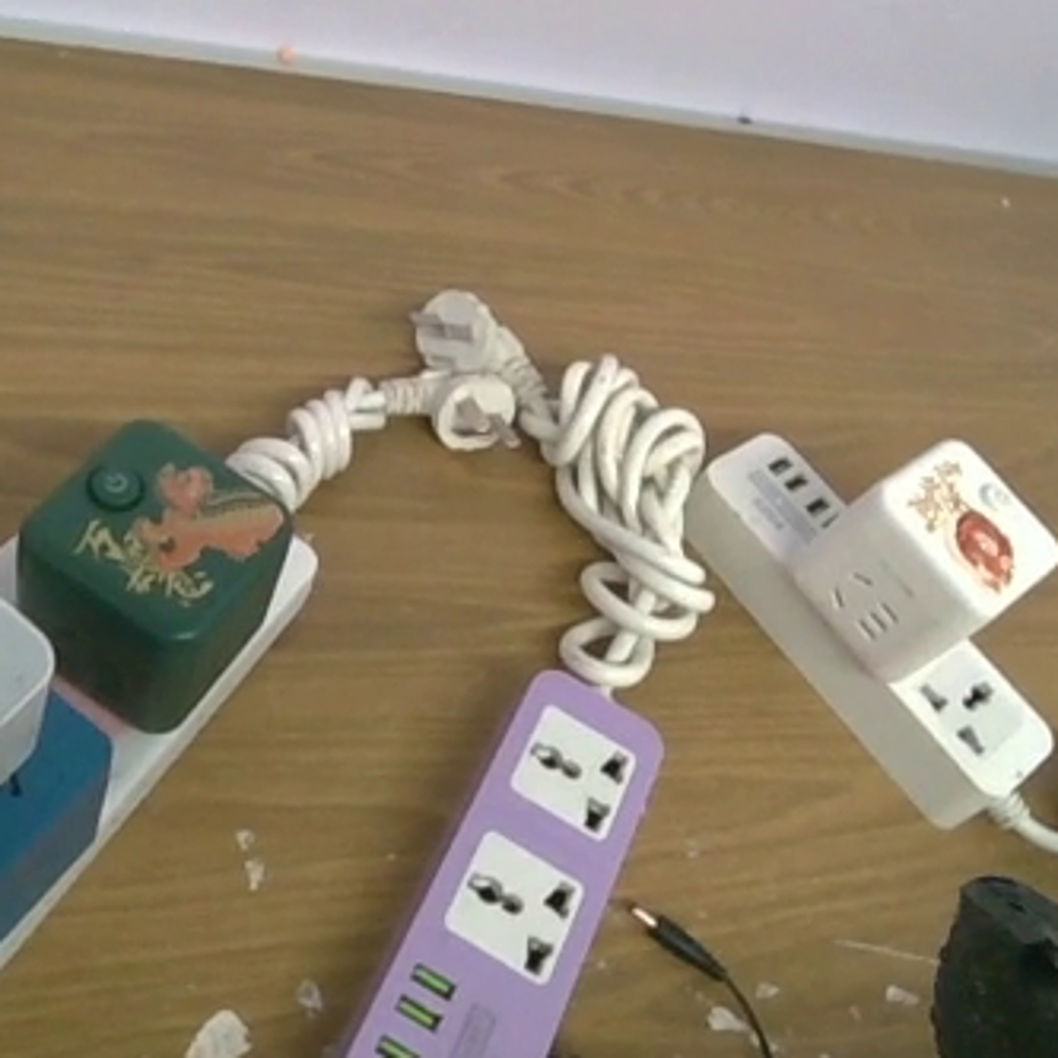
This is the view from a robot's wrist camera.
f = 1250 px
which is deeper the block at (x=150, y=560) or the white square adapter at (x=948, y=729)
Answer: Farther: the white square adapter
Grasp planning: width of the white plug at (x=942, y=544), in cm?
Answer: I'd say 7.5cm.
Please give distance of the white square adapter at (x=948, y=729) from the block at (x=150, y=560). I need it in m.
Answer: 0.294m
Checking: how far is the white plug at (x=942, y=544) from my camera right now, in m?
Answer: The camera is 0.403m from the white plug at (x=942, y=544).
